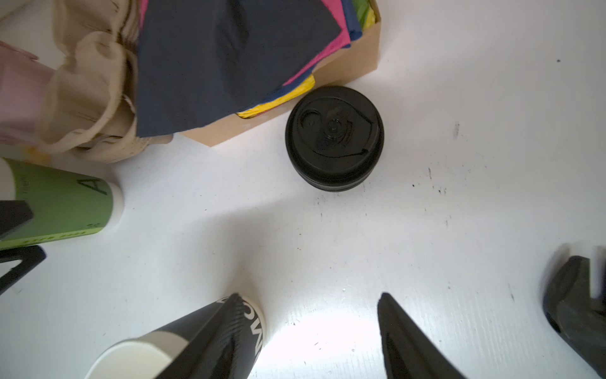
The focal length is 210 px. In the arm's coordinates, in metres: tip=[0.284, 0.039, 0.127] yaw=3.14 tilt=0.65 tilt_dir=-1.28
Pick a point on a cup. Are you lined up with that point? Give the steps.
Cup: at (131, 357)
Where the gripper would land, going straight down: (333, 258)
Error right in the image ≈ -0.108 m
Error up in the image ≈ -0.038 m
Image right, in the arm's axes = (cos(yaw), sin(yaw)) = (cos(3.14), sin(3.14)) = (-1.000, 0.002)
Image up, in the arm's axes = (-sin(yaw), cos(yaw)) = (-0.002, -1.000)
Move = error right * image right + error up * image up = -0.108 * (-1.000, 0.002) + (-0.038) * (-0.002, -1.000) = (0.108, 0.038) m
Target = tip + move = (0.284, 0.039) + (0.108, 0.038) = (0.392, 0.077) m
Distance to move = sqrt(0.108^2 + 0.038^2) = 0.114 m
Lined up (within 0.02 m)? 0.114 >= 0.02, so no
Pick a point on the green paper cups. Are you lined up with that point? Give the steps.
Green paper cups: at (62, 203)
Where the gripper would land, going straight down: (333, 258)
Error right in the image ≈ -0.271 m
Error up in the image ≈ 0.052 m
Image right, in the arm's axes = (cos(yaw), sin(yaw)) = (cos(3.14), sin(3.14)) = (-1.000, 0.002)
Image up, in the arm's axes = (-sin(yaw), cos(yaw)) = (-0.002, -1.000)
Move = error right * image right + error up * image up = -0.271 * (-1.000, 0.002) + 0.052 * (-0.002, -1.000) = (0.271, -0.053) m
Target = tip + move = (0.284, 0.039) + (0.271, -0.053) = (0.555, -0.014) m
Distance to move = sqrt(0.271^2 + (-0.053)^2) = 0.276 m
Lined up (within 0.02 m)? 0.276 >= 0.02, so no
